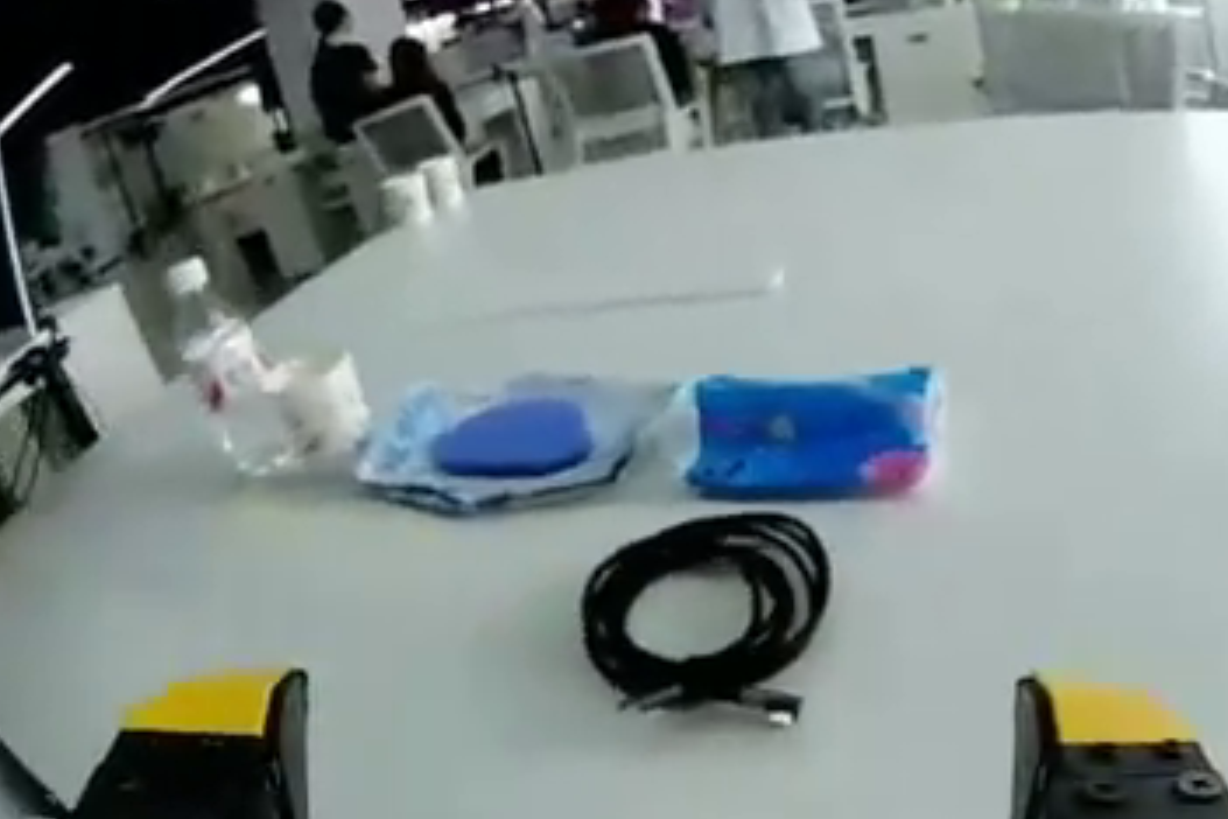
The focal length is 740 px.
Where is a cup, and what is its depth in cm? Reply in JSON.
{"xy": [400, 190], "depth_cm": 117.0}
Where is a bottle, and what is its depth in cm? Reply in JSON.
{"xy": [215, 344], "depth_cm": 48.1}
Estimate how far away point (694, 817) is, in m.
0.229
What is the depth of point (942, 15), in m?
2.785
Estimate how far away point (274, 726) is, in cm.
8.6
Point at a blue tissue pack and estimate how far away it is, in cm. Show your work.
Position in the image: (844, 435)
Edge pixels: (703, 441), (937, 430)
Size in the image = sqrt((937 - 703)^2 + (441 - 430)^2) = 234 px
Physical size: about 13.1 cm
Depth = focal length * physical size / size in the image = 740 * 13.1 / 234 = 41.4 cm
